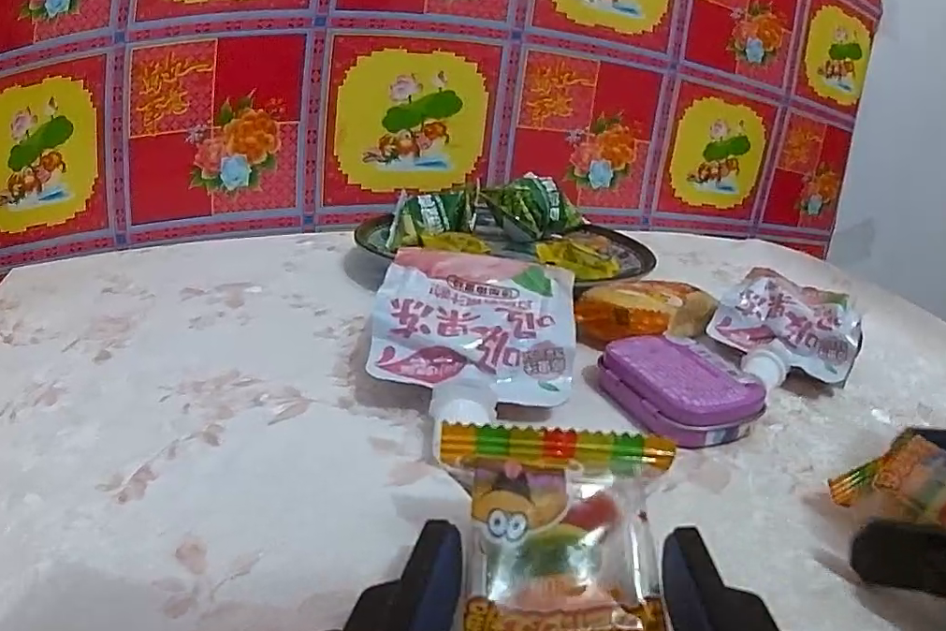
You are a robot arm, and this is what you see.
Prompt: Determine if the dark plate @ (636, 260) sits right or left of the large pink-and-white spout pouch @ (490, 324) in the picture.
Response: right

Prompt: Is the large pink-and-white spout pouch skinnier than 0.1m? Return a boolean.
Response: true

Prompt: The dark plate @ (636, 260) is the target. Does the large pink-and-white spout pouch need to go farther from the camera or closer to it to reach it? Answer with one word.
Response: farther

